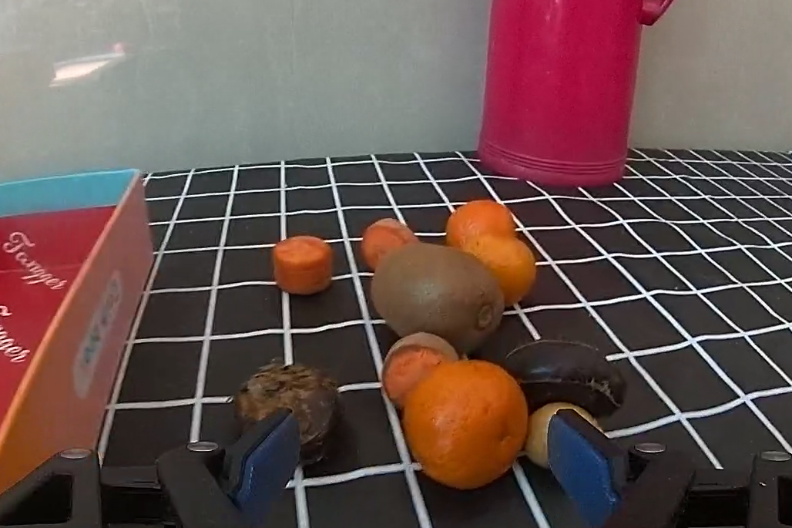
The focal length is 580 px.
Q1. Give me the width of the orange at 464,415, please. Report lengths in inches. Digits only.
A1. 1.6

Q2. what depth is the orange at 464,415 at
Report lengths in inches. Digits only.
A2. 6.9

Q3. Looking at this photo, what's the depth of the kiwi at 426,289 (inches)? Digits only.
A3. 9.2

